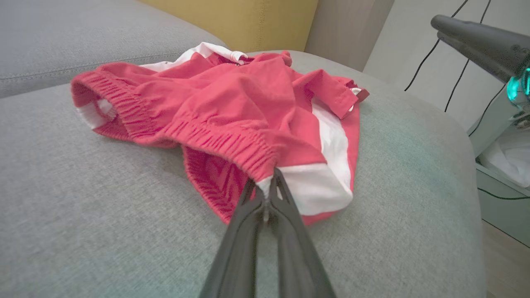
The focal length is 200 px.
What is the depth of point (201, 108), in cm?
13.0
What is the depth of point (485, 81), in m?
0.708
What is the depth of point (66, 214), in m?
0.110
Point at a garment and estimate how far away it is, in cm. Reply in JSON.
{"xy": [232, 107], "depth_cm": 13.5}
